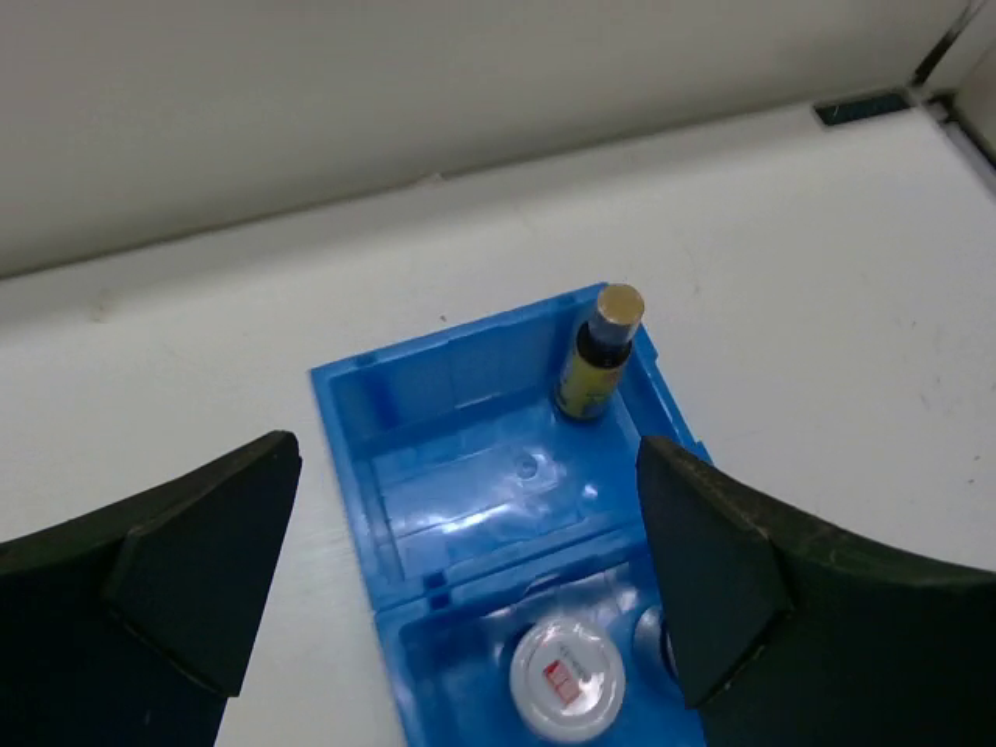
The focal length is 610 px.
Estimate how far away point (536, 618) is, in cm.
42.1
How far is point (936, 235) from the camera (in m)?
0.563
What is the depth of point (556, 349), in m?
0.448
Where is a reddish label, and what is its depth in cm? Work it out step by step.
Location: (557, 676)
Endpoints: (550, 665), (575, 697)
Apparent size = √((575 − 550)² + (697 − 665)²) = 41 px
Actual size ≈ 2.0 cm
Depth = focal length × actual size ÷ apparent size = 610 × 2.0 ÷ 41 = 29.8 cm
